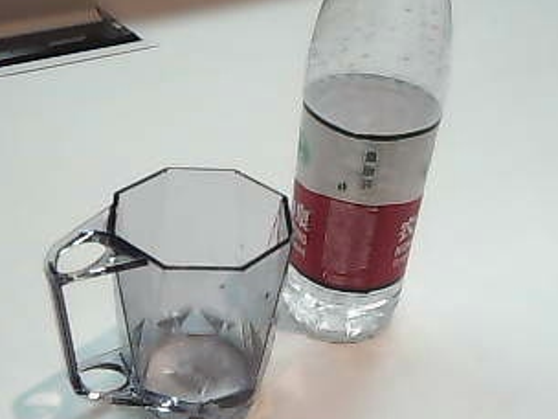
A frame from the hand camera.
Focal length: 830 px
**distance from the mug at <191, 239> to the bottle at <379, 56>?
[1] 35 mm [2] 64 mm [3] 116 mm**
[3]

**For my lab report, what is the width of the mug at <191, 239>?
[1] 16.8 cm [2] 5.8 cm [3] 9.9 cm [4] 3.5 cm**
[3]

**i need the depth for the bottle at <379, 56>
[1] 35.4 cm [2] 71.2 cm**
[1]

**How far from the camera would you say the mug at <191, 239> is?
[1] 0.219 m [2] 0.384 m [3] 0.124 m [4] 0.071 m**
[2]

